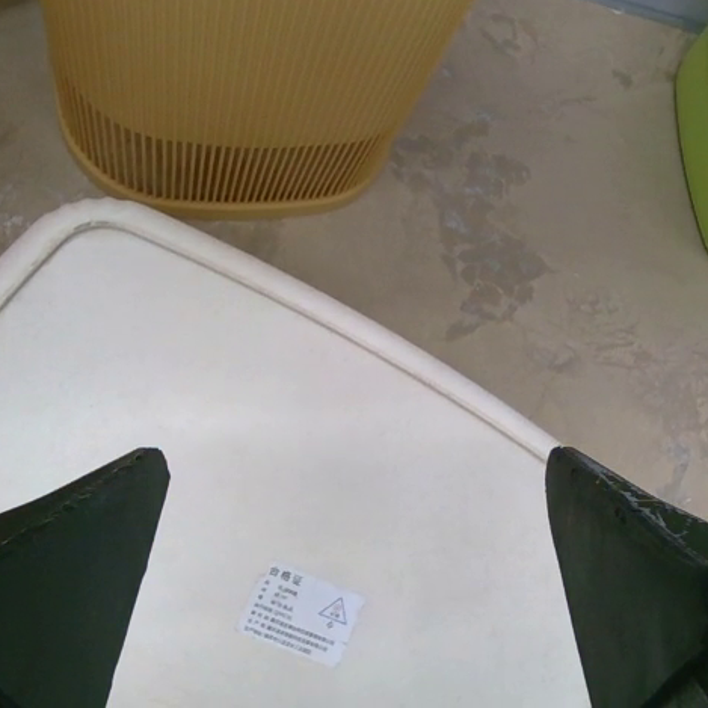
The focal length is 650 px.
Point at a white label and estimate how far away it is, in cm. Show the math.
Location: (299, 610)
Edge pixels: (252, 594), (350, 634)
Apparent size = √((350 - 252)² + (634 - 594)²) = 106 px
True size ≈ 4.6 cm
Distance = focal length · true size / apparent size = 650 · 4.6 / 106 = 28.2 cm
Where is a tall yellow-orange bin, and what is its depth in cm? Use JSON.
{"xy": [242, 85], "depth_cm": 32.4}
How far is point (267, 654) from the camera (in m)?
0.27
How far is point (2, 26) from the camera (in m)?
0.44
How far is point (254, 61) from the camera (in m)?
0.30
